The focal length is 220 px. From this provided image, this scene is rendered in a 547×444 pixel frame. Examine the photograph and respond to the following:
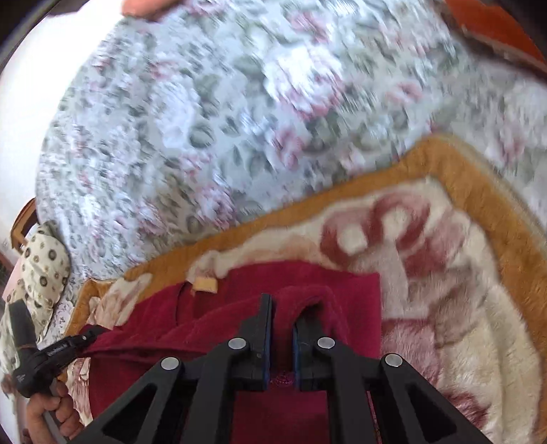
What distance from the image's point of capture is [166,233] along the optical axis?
0.40 meters

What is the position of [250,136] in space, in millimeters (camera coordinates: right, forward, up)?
(-34, 308, 129)

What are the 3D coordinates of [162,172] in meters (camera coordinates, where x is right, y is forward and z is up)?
(-0.201, 0.355, 0.095)

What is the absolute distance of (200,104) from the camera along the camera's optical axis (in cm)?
30.9

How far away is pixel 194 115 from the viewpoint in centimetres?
31.6

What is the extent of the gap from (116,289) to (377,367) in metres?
0.58

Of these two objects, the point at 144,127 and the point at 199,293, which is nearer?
the point at 199,293

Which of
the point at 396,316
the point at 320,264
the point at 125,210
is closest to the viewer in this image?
the point at 396,316

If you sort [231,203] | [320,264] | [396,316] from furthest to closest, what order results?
1. [231,203]
2. [320,264]
3. [396,316]

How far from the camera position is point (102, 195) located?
413 mm

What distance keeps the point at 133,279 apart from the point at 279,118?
464 mm

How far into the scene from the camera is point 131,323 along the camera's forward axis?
10.98 inches

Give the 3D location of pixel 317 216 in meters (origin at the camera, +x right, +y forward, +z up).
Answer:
(0.057, 0.284, 0.008)

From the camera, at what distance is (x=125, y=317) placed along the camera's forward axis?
332mm

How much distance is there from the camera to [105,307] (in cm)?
40.8

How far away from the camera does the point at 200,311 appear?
24.3 cm

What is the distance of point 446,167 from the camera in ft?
0.63

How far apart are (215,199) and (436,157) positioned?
335 millimetres

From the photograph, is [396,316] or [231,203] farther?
[231,203]

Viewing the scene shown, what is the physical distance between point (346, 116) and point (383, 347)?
277 mm

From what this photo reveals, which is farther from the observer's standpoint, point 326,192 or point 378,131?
point 326,192

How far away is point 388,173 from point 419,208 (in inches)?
3.72

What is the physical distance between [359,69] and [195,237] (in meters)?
0.40
